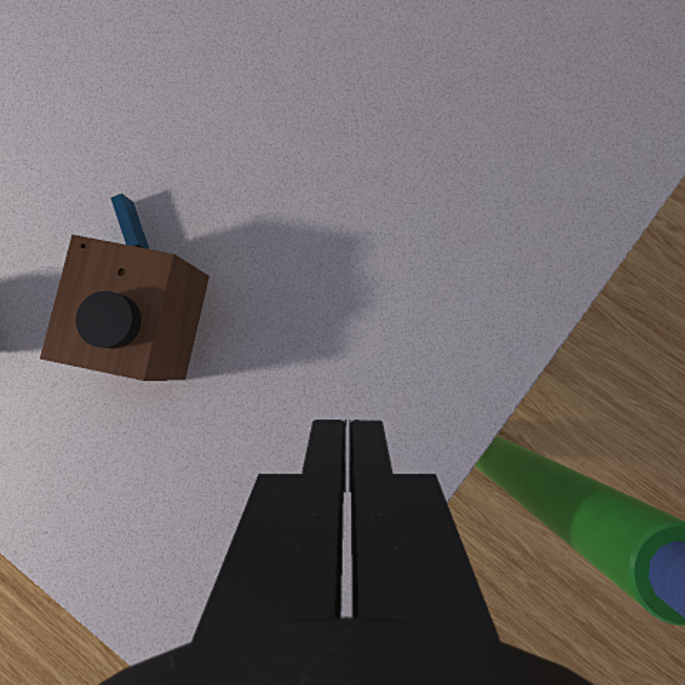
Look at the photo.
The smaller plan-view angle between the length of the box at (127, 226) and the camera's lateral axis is 69 deg.
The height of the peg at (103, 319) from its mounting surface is 0.6 inches.
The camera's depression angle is 84 deg.
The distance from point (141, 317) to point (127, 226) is 4.9 inches.
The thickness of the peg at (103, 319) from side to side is 1.8 inches.
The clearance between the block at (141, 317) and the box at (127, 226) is 0.3 inches.
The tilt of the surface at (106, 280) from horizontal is 0 deg.
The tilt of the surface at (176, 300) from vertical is 0 deg.
